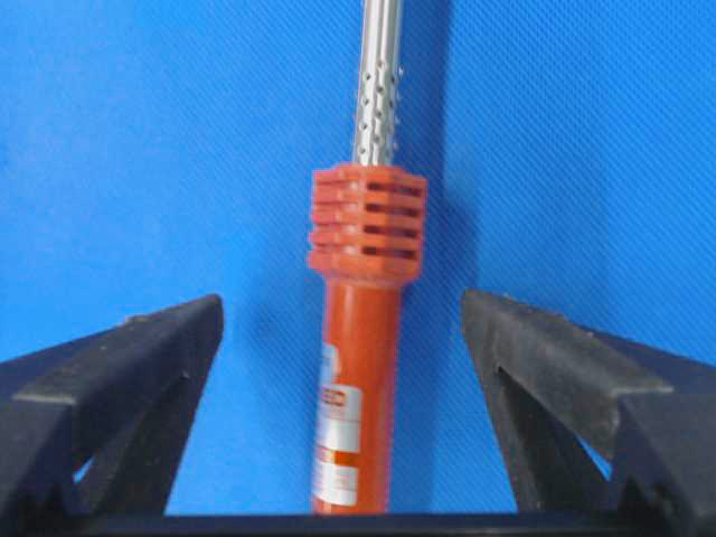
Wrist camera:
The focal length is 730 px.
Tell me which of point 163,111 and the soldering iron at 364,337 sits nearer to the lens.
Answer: The soldering iron at 364,337 is closer to the camera.
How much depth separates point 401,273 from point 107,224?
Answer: That's about 0.036 meters.
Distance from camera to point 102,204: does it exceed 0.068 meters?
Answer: Yep
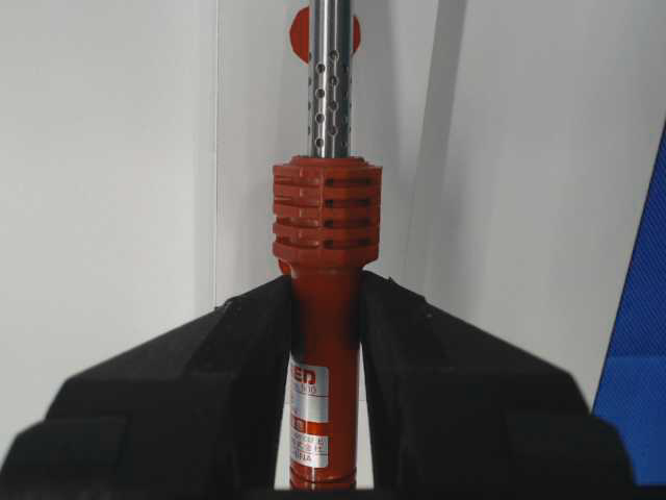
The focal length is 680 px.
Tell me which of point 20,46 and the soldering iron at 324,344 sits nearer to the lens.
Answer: The soldering iron at 324,344 is closer to the camera.
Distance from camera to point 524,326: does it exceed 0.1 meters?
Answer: Yep
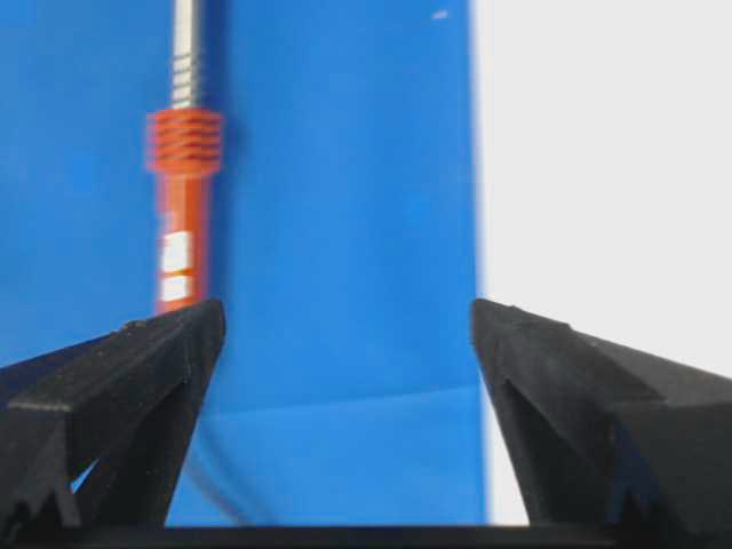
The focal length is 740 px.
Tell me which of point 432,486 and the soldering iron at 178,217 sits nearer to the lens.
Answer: The soldering iron at 178,217 is closer to the camera.
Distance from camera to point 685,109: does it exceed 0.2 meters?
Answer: Yep
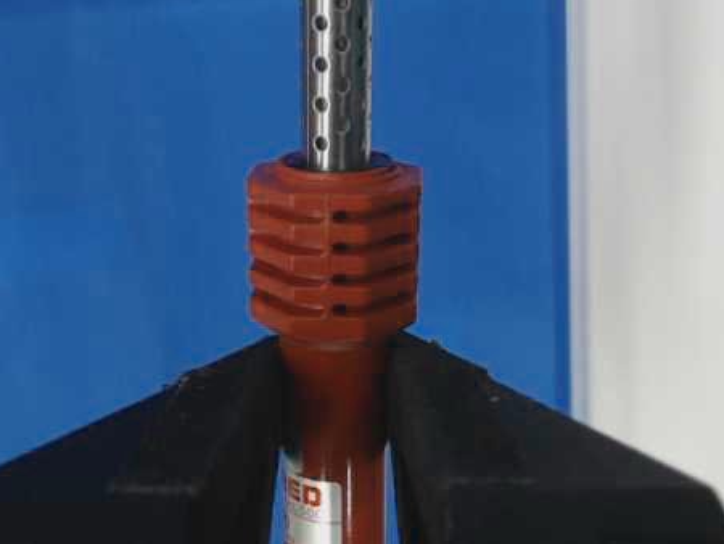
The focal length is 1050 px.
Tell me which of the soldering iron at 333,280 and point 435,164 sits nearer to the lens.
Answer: The soldering iron at 333,280 is closer to the camera.
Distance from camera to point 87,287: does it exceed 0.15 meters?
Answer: Yep
